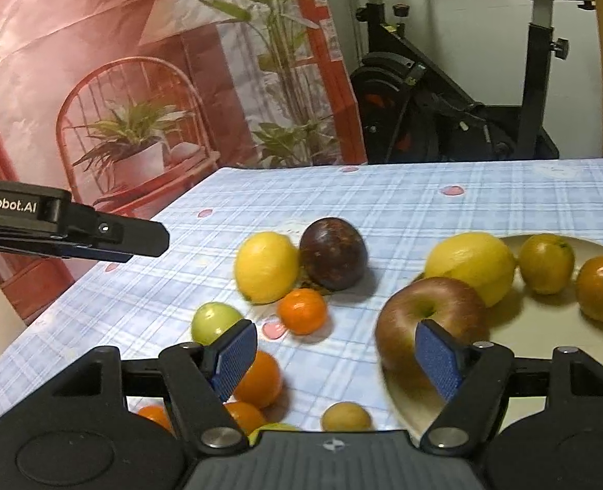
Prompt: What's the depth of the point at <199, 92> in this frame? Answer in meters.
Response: ~0.946 meters.

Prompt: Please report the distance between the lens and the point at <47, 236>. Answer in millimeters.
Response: ~138 millimeters.

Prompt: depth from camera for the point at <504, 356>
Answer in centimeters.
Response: ~8.5 centimeters.

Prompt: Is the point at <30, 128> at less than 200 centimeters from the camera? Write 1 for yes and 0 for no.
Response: 1

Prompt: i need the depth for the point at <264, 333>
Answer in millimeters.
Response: ~307 millimeters.

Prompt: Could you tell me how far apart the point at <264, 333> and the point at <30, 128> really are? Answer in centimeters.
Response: ~83.1 centimeters.

